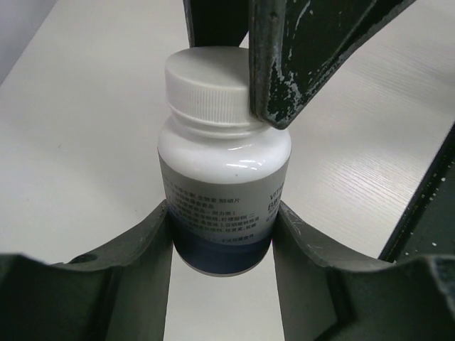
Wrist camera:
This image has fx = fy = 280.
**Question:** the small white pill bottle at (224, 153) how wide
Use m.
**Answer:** 0.048 meters.

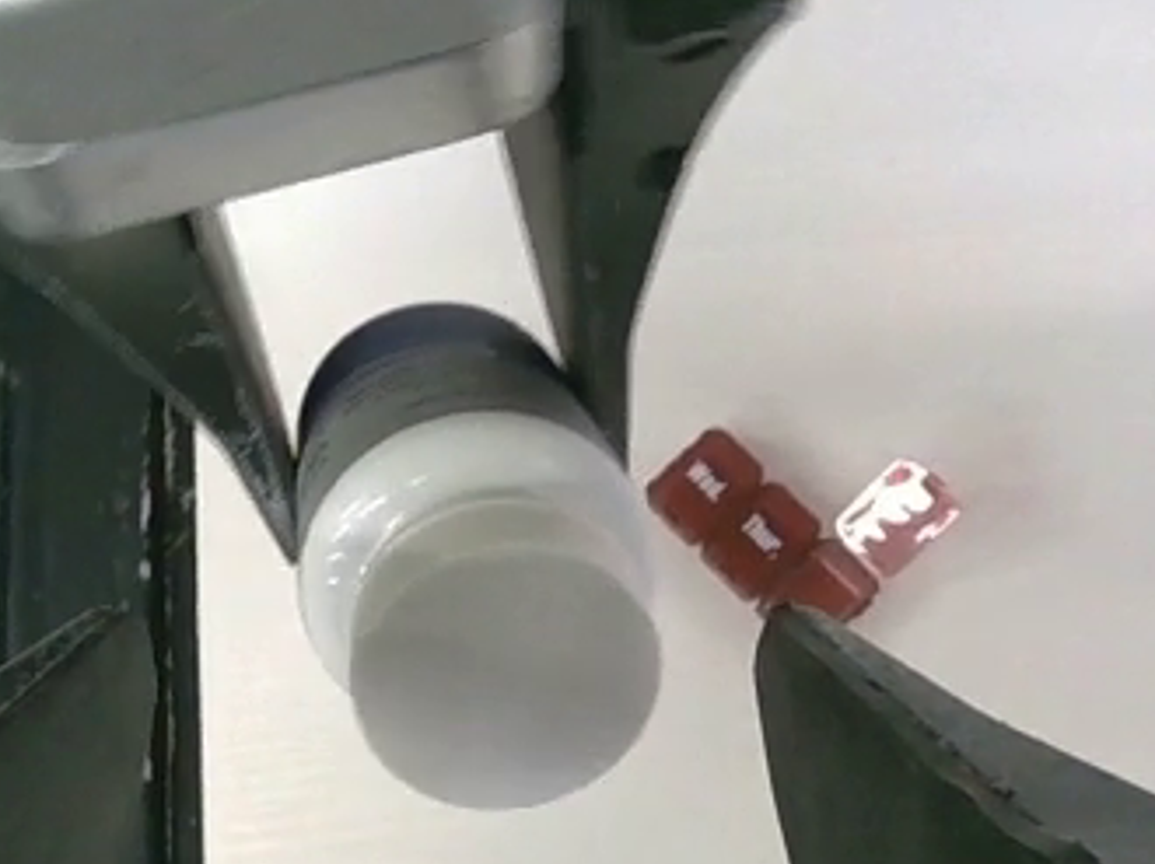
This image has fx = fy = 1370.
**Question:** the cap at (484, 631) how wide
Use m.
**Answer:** 0.038 meters.

